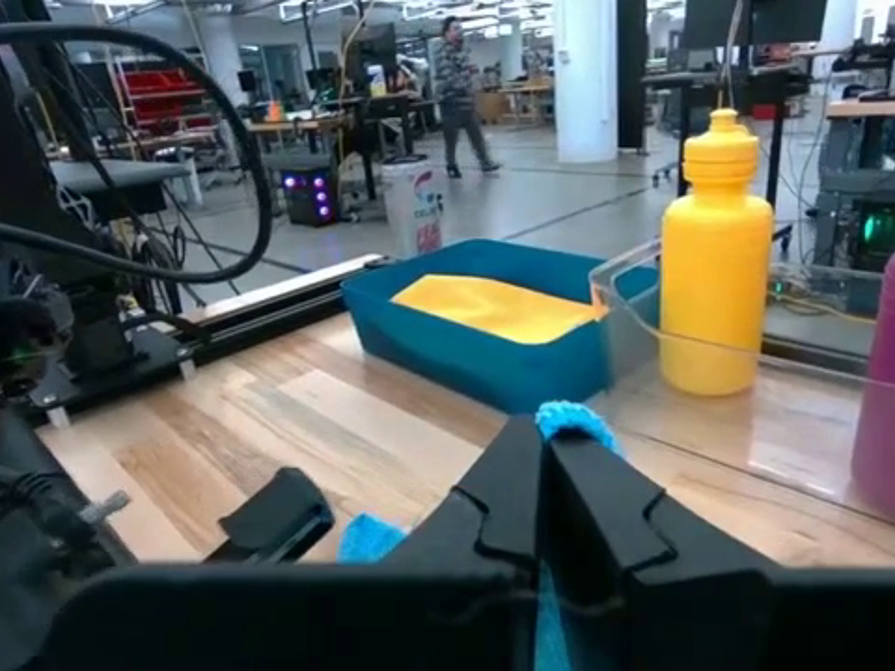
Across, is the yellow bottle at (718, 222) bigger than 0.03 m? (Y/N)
Y.
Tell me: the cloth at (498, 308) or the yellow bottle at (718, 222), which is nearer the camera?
yellow bottle
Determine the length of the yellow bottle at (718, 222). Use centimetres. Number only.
18.4
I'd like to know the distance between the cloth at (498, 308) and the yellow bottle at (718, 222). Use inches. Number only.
8.8
